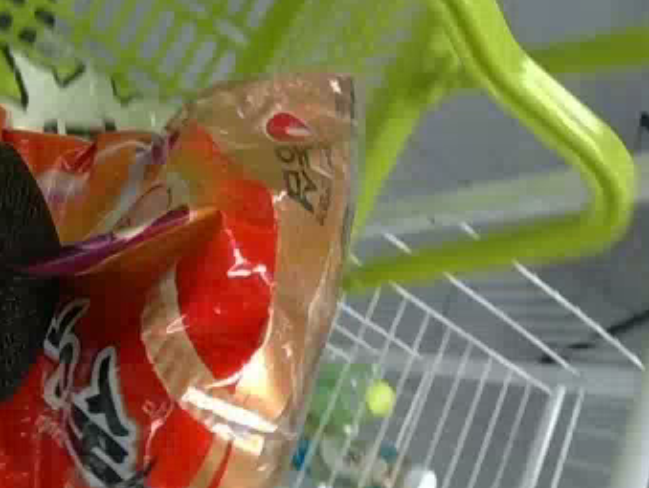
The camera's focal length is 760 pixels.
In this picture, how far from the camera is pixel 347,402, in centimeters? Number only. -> 71.0
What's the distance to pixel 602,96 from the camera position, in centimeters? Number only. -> 177.7
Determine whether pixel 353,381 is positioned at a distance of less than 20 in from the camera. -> No.
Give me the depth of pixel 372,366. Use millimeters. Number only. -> 719
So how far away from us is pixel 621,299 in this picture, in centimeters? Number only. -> 173.5
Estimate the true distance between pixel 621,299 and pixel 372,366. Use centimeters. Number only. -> 119.7
